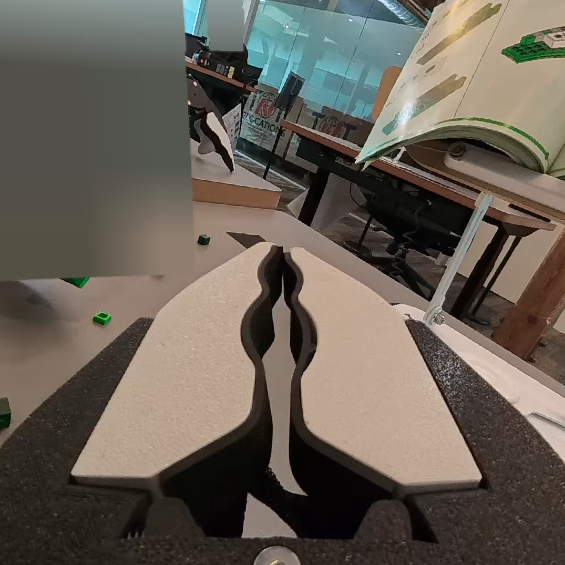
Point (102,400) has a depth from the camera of 75 mm.
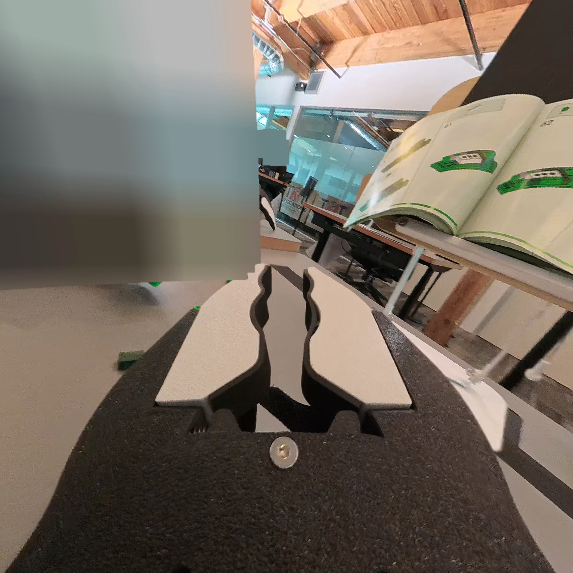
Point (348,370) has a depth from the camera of 71 mm.
